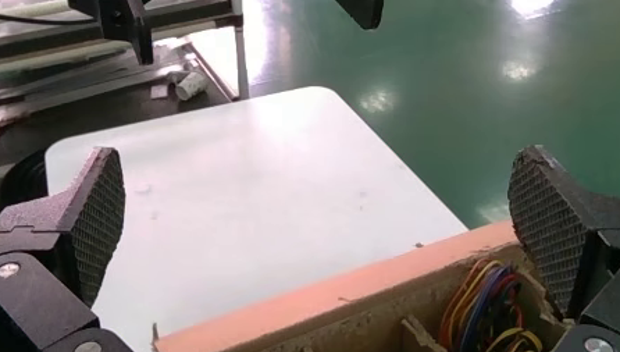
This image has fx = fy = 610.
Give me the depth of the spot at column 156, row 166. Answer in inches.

39.9 in

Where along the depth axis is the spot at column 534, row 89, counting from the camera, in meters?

2.694 m

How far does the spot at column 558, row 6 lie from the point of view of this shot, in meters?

3.402 m

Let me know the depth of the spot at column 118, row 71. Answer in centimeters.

183.0 cm

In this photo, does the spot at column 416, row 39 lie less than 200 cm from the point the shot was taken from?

no

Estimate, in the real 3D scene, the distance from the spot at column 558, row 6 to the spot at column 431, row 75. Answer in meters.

1.130 m

